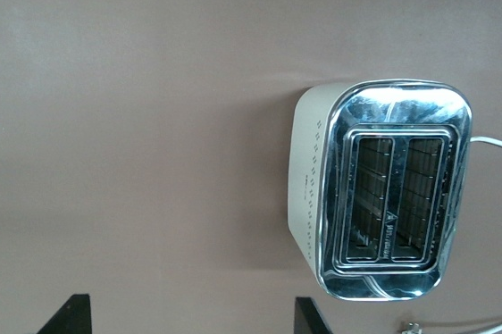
Do you know how wide the toaster is?
A) 0.095 meters B) 0.206 meters C) 0.044 meters
-> B)
depth of the toaster
A) 0.084 meters B) 0.376 meters C) 0.178 meters D) 0.794 meters
-> B)
